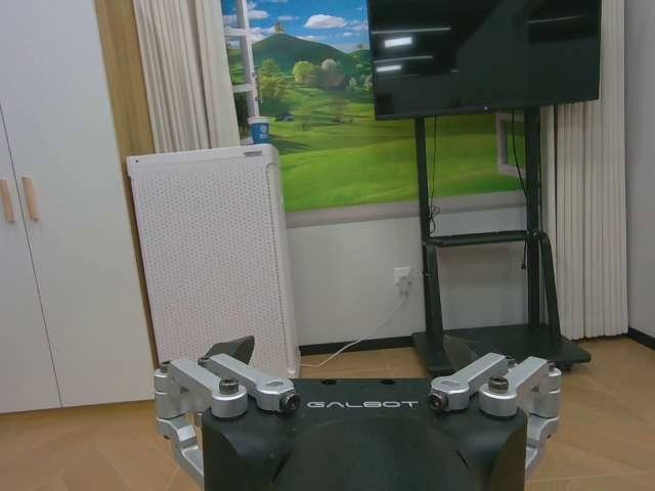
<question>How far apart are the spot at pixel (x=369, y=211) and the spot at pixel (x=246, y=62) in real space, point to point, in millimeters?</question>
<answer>approx. 935 millimeters</answer>
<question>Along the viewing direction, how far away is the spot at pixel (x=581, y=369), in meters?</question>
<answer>approx. 1.749 meters</answer>
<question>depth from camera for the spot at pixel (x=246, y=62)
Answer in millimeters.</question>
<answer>approx. 1923 millimeters</answer>
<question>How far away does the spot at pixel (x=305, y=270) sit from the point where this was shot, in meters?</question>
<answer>approx. 2.091 meters</answer>
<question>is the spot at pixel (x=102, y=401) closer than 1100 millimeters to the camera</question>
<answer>no</answer>
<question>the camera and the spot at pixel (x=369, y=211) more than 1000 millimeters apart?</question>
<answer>yes</answer>
